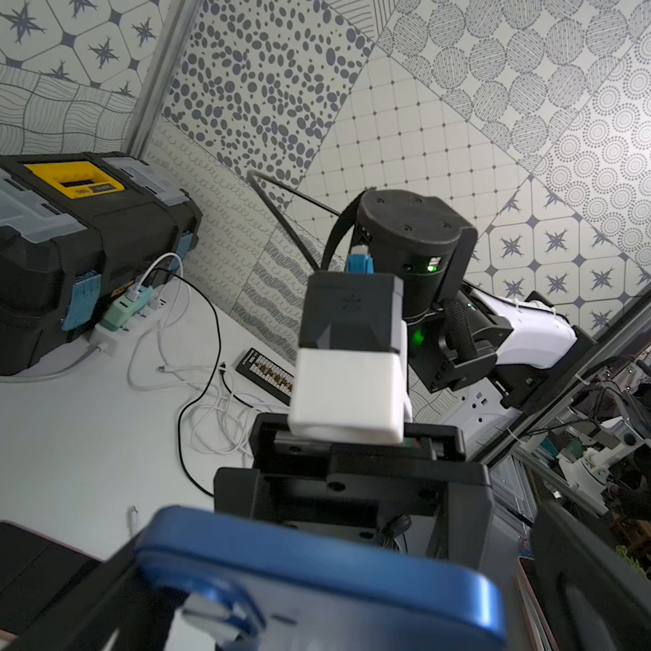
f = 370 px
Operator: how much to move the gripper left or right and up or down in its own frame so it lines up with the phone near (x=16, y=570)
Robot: 32.3 centimetres left / 26.4 centimetres down.
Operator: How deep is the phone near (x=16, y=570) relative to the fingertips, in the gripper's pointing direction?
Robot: 14.2 centimetres.
